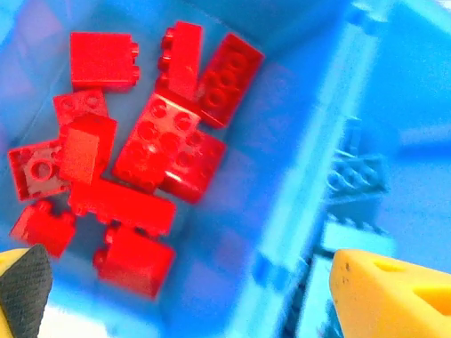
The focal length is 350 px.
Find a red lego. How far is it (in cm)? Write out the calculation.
Location: (234, 65)
Opposite edges: (204, 119), (246, 42)
Size in pixels = √((246 - 204)² + (119 - 42)²) = 88 px
True size ≈ 6.6 cm
Depth = focal length × true size / size in pixels = 350 × 6.6 / 88 = 26.2 cm
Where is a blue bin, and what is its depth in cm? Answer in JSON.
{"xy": [357, 45], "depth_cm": 17.5}
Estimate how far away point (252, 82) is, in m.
0.258
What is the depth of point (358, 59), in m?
0.175
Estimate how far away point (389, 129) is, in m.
0.301
